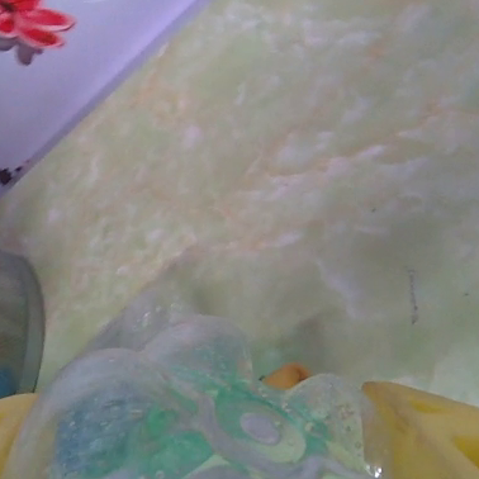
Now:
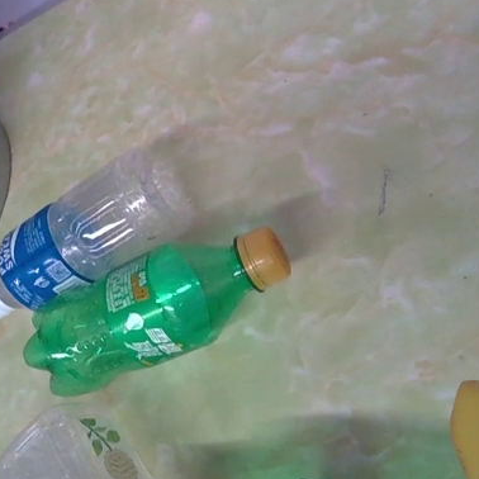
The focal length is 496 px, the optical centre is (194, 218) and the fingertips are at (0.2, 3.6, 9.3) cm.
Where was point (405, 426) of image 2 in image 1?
out of view
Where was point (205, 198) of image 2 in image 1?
[228, 323]
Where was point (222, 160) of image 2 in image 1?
[238, 279]
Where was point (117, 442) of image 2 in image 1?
out of view
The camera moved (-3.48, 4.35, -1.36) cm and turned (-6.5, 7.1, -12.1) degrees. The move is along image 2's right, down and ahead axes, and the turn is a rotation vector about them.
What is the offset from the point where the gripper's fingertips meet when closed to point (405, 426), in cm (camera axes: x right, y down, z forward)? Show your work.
Match in image 1: out of view, so can't triangulate
Depth ~ 23.0 cm
Right of the camera ~ 9.9 cm
Down from the camera ~ 9.8 cm
From the fingertips = (right, down, depth) - fingertips = (9.9, 9.8, 23.0) - (0.2, 3.6, 9.3) = (9.7, 6.2, 13.7) cm
Between the fingers? no
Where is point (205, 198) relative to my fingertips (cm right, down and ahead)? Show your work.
Match in image 1: (228, 323)
Lens distortion: small
With the camera's turn undone = (228, 323) rotated by (6.5, -7.1, 12.1) degrees = (150, 264)
Parallax in y = 264 - 198 = 66 px
Pixels from centre = 264 - 218 = 46 px
Depth = (focal length * move down - pixels from centre * move ahead) / parallax = (496 * 4.35 - 46 * (-1.36)) / 66 = (2157.6 - (-62.56)) / 66 = 2220.16 / 66 = 33.6 cm
Right of the camera = (x - centre x) * depth / focal length = (205 - 194) * 33.6 / 496 = 0.7 cm
Down from the camera = (y - centre y) * depth / focal length = (198 - 218) * 33.6 / 496 = -1.4 cm
From the fingertips = (right, down, depth) - fingertips = (0.7, -1.4, 33.6) - (0.2, 3.6, 9.3) = (0.5, -5.0, 24.3) cm
Between the fingers? no
